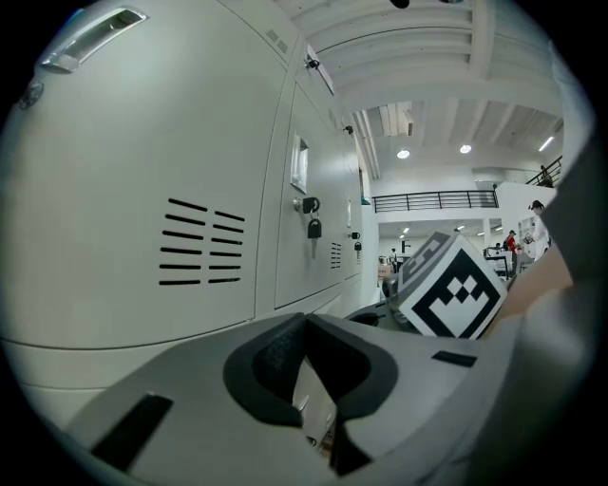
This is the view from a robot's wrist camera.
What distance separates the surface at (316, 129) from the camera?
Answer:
approx. 10.8 inches
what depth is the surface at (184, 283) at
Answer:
approx. 3.3 inches
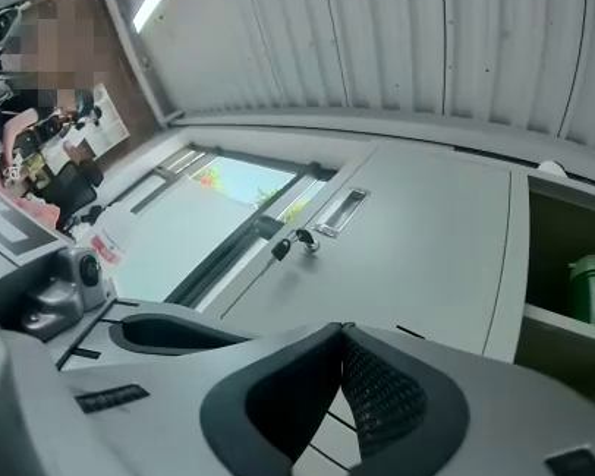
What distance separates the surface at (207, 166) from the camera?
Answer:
approx. 103.8 inches
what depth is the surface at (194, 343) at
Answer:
approx. 5.2 inches
